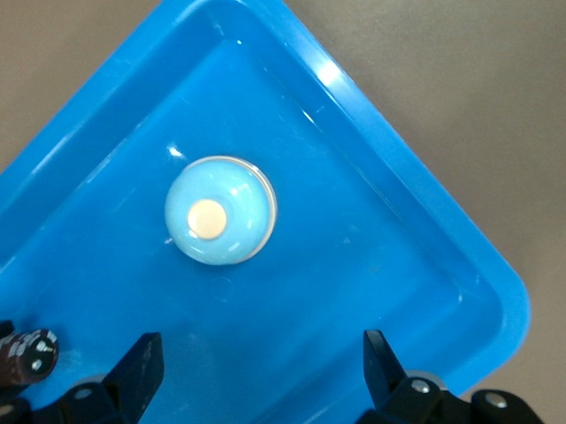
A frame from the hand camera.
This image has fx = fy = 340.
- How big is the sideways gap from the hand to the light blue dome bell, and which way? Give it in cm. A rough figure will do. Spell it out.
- two centimetres to the left
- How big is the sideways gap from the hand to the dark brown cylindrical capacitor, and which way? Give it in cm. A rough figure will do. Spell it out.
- fifteen centimetres to the left
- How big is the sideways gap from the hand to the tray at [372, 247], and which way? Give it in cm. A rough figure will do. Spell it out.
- seven centimetres to the right
